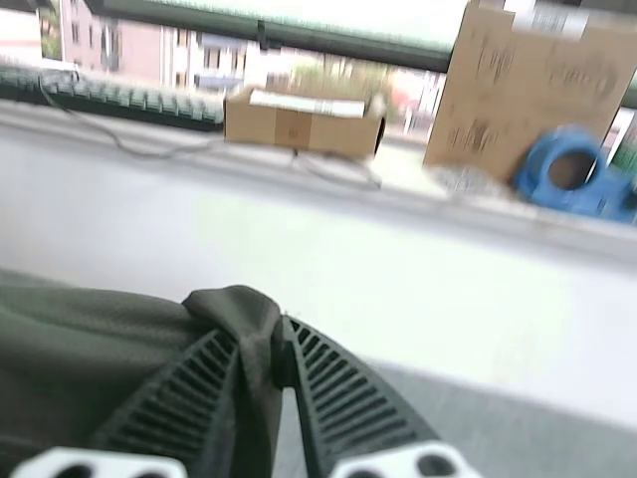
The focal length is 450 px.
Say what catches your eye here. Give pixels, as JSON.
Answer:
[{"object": "cardboard boxes", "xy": [299, 119]}]

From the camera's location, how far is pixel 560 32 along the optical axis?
0.395 meters

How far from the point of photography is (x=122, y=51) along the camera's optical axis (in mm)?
761

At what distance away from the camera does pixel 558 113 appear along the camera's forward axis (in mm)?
424

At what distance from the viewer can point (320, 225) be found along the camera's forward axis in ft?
1.719

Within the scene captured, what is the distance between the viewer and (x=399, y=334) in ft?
1.820

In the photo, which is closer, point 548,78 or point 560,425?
point 548,78

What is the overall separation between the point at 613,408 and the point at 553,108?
1.171 feet

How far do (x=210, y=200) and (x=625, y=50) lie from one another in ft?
1.445

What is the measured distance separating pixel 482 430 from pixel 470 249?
0.659 feet

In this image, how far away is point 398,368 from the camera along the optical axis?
0.572m

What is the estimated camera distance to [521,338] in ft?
1.698

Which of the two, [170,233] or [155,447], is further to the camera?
[170,233]

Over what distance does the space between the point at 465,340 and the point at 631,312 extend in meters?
0.171

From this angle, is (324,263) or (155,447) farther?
(324,263)

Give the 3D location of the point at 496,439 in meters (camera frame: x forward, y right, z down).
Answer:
(0.493, 0.199, 0.222)

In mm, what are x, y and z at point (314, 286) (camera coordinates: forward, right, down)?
(558, 2, 64)

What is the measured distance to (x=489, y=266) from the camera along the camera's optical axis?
1.619ft
